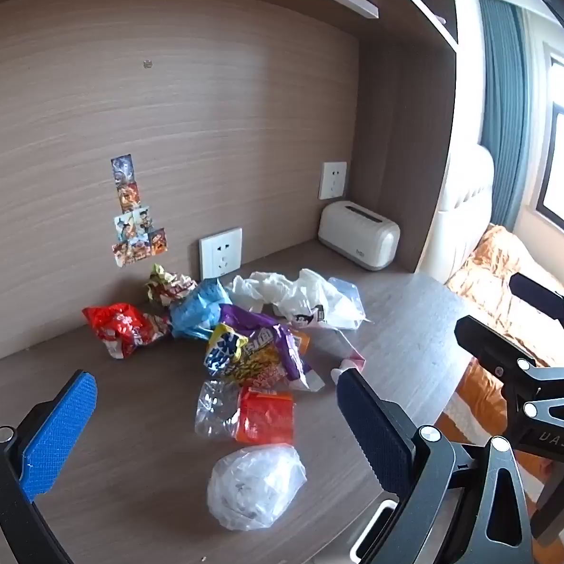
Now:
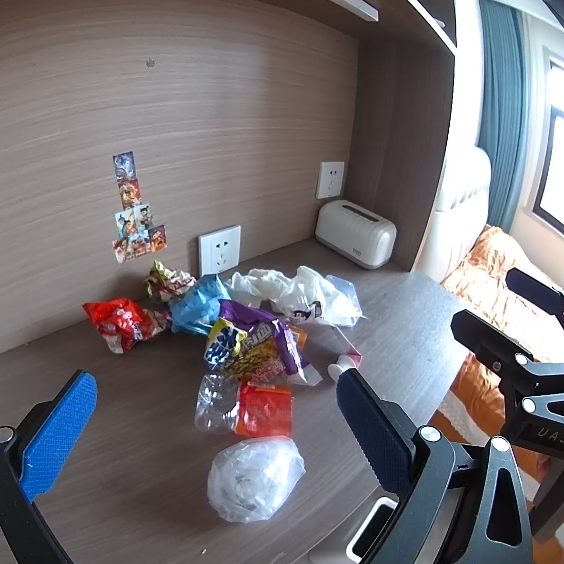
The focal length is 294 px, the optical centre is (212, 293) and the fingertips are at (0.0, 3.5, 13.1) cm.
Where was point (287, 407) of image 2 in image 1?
[289, 413]
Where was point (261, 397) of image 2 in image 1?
[262, 404]
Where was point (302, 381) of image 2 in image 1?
[304, 387]
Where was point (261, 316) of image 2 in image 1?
[262, 321]
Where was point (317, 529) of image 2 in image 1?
[319, 537]
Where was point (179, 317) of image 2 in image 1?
[180, 322]
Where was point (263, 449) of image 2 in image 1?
[263, 457]
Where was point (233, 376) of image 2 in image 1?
[233, 382]
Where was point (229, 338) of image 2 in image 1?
[230, 344]
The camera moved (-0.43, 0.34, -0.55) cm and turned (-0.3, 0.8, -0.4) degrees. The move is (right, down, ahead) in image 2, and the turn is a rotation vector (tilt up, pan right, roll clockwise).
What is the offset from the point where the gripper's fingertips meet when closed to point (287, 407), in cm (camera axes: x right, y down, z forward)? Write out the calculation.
Match in image 1: (289, 413)
Lens distortion: too large to triangulate
Depth by eye ≈ 27.9 cm
Right of the camera ≈ 7.7 cm
Down from the camera ≈ 11.6 cm
From the fingertips = (right, down, depth) − fingertips = (7.7, 11.6, 27.9) − (0.0, 3.5, 13.1) = (7.7, 8.1, 14.8) cm
Would closing now pinch that exact spot? no
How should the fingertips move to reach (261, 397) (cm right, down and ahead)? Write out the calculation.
Match in image 1: (262, 404)
Lens distortion: small
Corrected for the turn = (262, 404) rotated by (0.3, -0.8, 0.4) degrees = (257, 402)
Parallax in y = 402 − 397 = 5 px, too small to triangulate
Depth by eye ≈ 29.1 cm
Right of the camera ≈ 5.1 cm
Down from the camera ≈ 10.8 cm
From the fingertips = (right, down, depth) − fingertips = (5.1, 10.8, 29.1) − (0.0, 3.5, 13.1) = (5.1, 7.3, 16.0) cm
Would closing now pinch that exact spot? no
